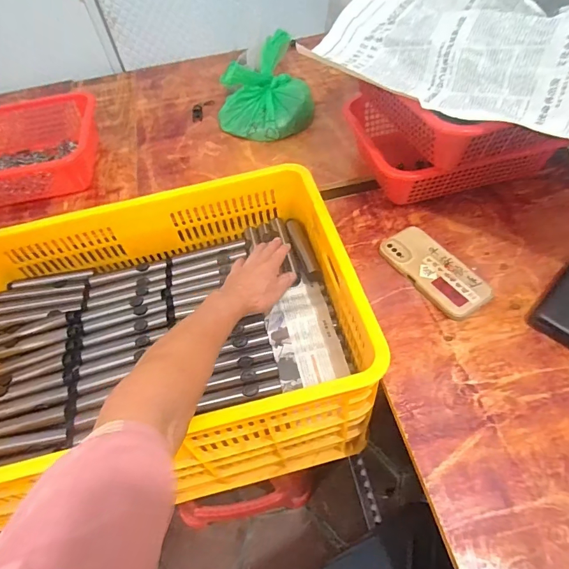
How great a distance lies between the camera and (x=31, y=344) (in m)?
0.648

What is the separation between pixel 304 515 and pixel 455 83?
992mm

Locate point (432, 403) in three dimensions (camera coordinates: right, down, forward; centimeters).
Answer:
(18.1, 14.6, 48.3)

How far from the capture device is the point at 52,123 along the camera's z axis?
95.2 cm

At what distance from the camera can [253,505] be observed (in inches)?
37.07

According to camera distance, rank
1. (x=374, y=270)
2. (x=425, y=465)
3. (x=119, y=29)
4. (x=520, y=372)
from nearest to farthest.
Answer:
(x=425, y=465) → (x=520, y=372) → (x=374, y=270) → (x=119, y=29)

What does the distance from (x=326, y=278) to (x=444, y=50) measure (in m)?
0.369

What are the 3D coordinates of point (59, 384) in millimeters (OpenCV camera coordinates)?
(-339, 151, 594)

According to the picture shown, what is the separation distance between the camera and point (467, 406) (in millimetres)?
479

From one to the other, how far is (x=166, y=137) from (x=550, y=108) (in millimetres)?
715

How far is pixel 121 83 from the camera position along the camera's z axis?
1039 millimetres

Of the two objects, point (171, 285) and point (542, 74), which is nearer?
point (542, 74)

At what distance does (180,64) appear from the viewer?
1.080m

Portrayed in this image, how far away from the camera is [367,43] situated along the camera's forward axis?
616 millimetres

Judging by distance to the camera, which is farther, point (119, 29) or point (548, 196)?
point (119, 29)

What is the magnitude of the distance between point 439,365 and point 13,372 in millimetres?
639

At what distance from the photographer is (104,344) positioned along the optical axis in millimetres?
631

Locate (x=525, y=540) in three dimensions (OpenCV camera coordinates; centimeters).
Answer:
(24.3, 25.9, 39.8)

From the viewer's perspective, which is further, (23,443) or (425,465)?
(23,443)

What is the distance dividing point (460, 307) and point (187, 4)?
38.77 inches

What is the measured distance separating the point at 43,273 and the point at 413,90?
27.90 inches

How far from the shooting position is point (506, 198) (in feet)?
2.201

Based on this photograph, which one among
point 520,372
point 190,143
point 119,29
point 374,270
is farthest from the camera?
point 119,29
